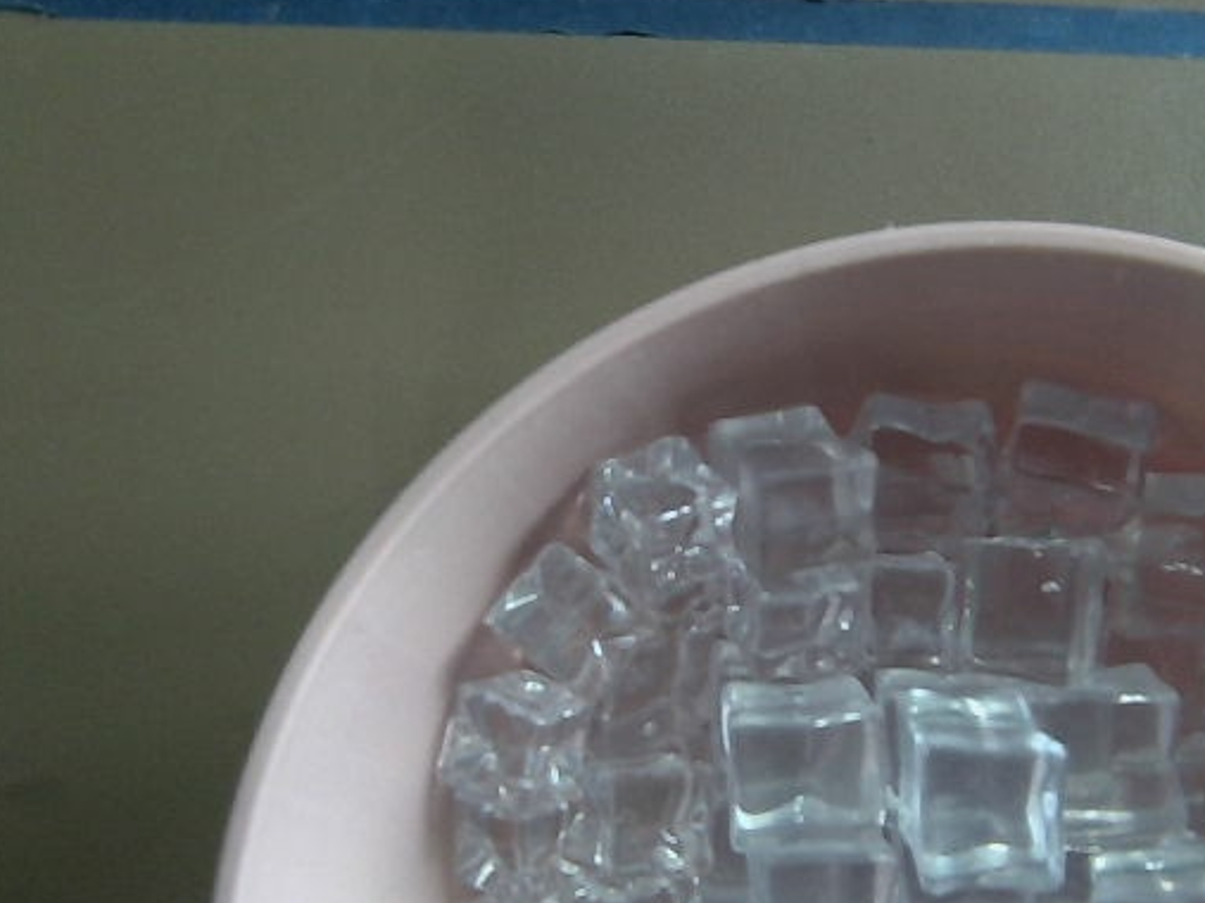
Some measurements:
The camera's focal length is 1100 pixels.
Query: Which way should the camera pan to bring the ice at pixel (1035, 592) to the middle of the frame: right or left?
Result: Right.
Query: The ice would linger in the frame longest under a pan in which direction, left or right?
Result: Right.
